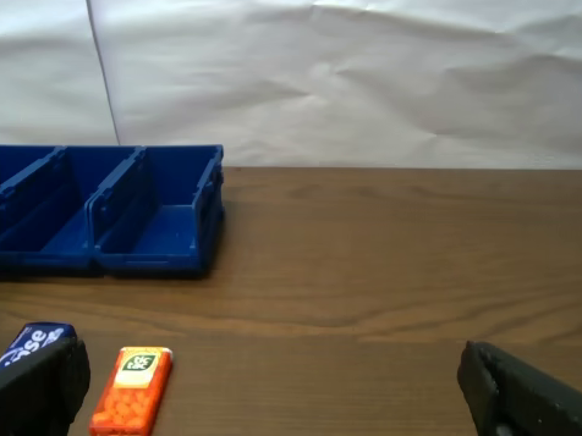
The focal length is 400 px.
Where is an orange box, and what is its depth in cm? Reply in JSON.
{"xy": [126, 410], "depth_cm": 24.9}
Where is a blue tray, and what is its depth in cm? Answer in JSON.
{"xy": [50, 222], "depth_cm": 44.2}
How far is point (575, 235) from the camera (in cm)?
44.3
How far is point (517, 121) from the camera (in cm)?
55.5
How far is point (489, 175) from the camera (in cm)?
57.6
